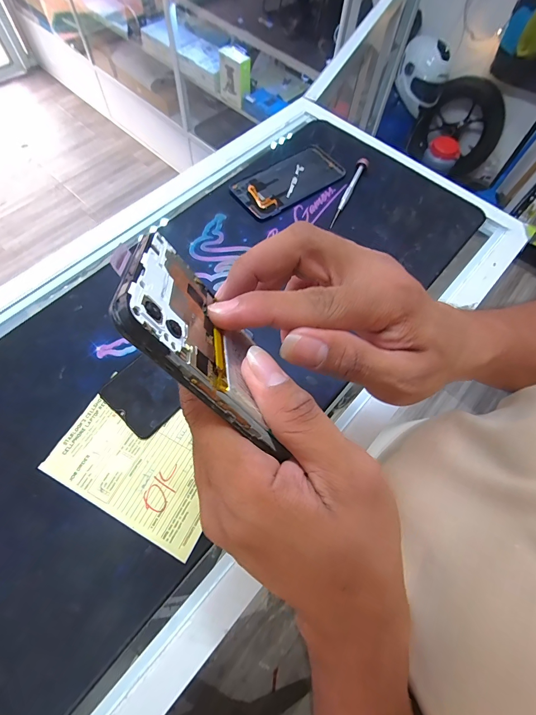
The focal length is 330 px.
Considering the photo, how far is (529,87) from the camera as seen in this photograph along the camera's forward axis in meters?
1.622

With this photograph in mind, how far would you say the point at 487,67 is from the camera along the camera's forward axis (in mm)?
1704

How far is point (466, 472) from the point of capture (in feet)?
0.754

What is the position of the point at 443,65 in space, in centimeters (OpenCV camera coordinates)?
(86.8, -144.4, 163.9)

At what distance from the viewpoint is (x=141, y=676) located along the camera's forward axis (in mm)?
244

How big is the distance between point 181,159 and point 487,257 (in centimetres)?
191.9

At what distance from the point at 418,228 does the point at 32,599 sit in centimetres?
55.1

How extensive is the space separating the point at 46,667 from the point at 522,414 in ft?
1.233

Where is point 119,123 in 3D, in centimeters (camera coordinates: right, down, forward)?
(-96.7, -152.7, 216.3)

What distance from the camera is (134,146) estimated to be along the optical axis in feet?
6.849

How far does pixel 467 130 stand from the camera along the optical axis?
1820 mm

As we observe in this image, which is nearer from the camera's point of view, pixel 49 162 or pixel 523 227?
pixel 523 227

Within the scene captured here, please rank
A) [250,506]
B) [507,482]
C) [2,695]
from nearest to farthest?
[250,506] < [507,482] < [2,695]

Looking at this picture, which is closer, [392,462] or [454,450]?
[454,450]

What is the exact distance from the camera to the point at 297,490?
0.419 feet

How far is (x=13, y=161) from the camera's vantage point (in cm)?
197.8

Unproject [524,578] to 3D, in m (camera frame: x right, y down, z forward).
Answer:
(0.121, 0.104, 0.156)

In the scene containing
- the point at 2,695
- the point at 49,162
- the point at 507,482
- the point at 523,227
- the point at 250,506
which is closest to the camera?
the point at 250,506

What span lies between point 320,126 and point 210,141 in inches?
54.21

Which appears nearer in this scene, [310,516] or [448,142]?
[310,516]

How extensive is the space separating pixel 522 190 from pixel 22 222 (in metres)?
2.701

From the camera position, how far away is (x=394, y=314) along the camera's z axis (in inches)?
6.45

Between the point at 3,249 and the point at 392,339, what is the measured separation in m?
2.131
